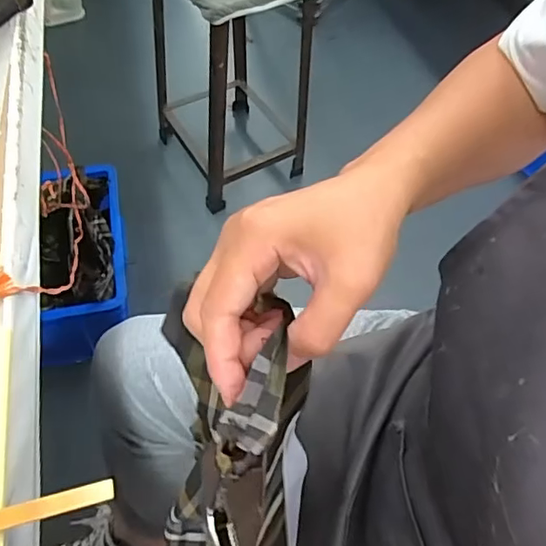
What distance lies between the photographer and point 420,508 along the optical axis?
38.1cm

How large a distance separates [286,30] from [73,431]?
1.342m

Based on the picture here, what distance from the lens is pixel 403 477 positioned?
40.5cm

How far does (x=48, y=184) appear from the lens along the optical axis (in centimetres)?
75.6

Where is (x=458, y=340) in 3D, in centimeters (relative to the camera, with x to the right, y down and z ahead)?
(9.6, 3.3, 29.6)

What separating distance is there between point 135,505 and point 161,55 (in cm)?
96.3

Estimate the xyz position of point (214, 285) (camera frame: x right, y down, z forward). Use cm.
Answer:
(-2.6, 0.4, 23.9)

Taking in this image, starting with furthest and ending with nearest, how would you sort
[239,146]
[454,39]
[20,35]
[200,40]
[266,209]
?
[454,39] > [239,146] > [200,40] > [20,35] > [266,209]

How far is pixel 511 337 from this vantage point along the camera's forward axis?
0.850ft

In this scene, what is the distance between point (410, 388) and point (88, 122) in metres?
1.161

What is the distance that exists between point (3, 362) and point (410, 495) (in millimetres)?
279

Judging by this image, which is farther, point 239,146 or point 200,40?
point 239,146

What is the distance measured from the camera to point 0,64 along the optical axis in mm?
474

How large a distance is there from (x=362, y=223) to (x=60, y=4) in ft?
5.853

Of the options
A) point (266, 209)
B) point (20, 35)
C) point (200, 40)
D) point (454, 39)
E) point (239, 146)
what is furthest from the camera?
point (454, 39)

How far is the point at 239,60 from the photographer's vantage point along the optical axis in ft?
4.451

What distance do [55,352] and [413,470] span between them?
0.841 metres

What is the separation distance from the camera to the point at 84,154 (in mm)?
1276

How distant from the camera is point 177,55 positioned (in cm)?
126.1

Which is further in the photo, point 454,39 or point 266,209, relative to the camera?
point 454,39

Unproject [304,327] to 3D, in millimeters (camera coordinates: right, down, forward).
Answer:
(13, 22, 246)

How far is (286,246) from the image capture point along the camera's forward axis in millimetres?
241

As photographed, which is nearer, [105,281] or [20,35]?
[20,35]
